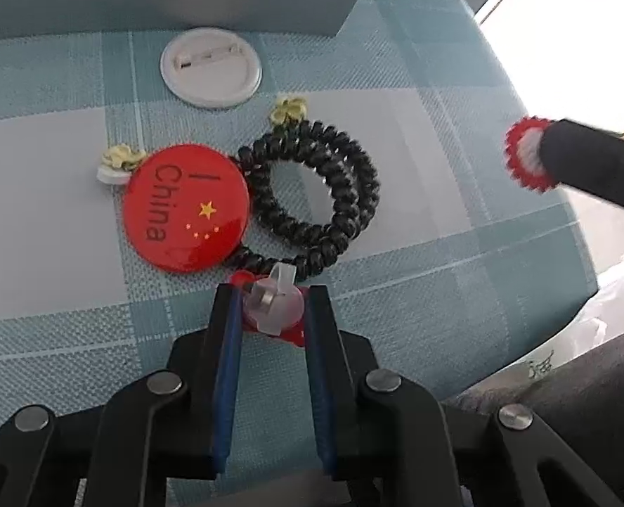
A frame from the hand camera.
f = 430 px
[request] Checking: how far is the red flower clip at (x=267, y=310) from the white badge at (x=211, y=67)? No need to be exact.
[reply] 4 in.
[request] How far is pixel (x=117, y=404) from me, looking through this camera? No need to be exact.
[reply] 3 in.
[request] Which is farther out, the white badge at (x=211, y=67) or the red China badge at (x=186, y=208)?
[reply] The white badge.
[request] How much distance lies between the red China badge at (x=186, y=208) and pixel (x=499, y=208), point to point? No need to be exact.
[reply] 6 in.
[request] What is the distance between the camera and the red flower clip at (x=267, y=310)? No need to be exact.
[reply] 5 in.
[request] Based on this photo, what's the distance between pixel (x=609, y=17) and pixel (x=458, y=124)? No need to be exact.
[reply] 20 in.
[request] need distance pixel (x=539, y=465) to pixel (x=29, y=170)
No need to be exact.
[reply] 6 in.
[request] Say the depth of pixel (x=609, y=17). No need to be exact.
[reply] 17 in.
